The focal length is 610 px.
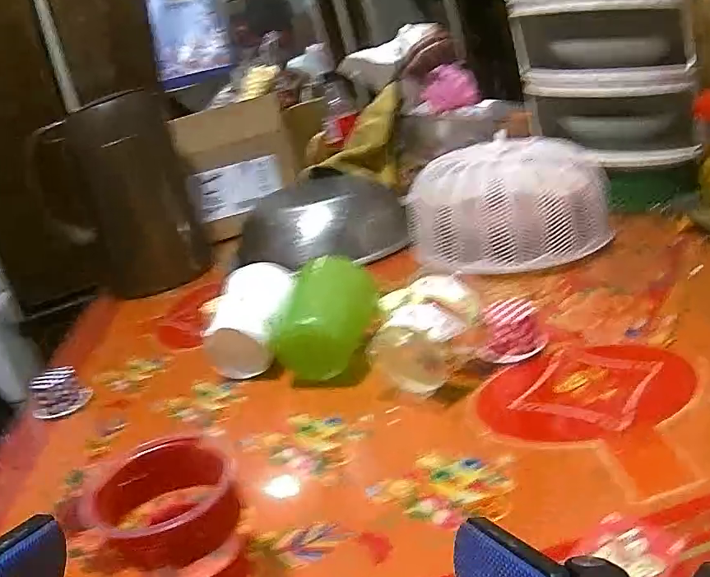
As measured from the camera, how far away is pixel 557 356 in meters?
0.42

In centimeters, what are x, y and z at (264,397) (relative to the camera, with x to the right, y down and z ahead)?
(-6.8, 8.2, 45.1)

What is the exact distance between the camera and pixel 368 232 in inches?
27.37

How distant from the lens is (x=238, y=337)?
45.9cm

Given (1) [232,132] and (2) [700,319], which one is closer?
(2) [700,319]

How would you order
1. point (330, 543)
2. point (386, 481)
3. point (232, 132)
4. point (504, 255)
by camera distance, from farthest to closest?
point (232, 132)
point (504, 255)
point (386, 481)
point (330, 543)

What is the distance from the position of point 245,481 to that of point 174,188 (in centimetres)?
47.7

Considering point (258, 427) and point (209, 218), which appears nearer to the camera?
point (258, 427)

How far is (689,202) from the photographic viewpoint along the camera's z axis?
622mm

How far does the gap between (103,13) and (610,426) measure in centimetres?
126.1

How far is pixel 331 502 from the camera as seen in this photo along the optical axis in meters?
0.33

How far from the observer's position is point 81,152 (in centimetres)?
68.5

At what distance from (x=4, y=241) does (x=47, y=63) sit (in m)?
0.43

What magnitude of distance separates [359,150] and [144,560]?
70.0 centimetres

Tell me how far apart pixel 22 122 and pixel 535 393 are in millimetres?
1245

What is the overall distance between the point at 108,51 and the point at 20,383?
79.4 centimetres

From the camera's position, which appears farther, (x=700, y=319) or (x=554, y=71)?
(x=554, y=71)

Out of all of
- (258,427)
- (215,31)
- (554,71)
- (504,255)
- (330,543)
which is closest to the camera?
(330,543)

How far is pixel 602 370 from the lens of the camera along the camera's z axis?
39.6 cm

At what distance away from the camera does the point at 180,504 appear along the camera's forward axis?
0.27 m

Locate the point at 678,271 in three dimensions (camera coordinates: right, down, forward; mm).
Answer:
(301, -25, 514)

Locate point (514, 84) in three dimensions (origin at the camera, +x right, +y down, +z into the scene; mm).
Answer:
(388, -489, 1375)

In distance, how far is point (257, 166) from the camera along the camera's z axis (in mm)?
862
